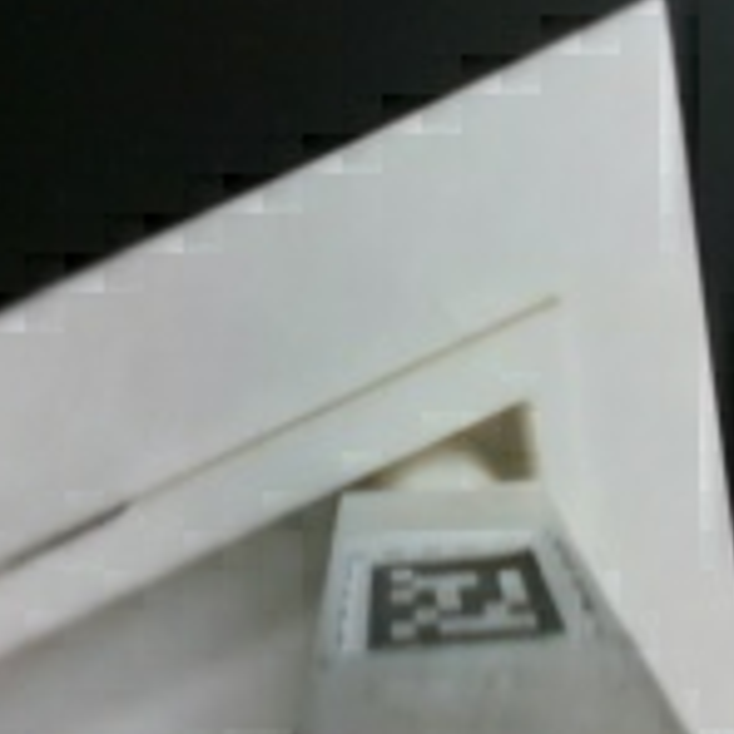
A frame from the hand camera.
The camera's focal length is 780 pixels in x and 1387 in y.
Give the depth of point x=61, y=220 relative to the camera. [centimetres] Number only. 15.2
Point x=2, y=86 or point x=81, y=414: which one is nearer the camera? point x=81, y=414
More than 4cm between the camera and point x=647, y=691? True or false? true
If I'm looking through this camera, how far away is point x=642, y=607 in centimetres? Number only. 11.9
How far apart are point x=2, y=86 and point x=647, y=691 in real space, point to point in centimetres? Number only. 13.2
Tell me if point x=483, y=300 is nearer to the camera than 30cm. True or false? true
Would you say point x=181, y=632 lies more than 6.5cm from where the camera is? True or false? true
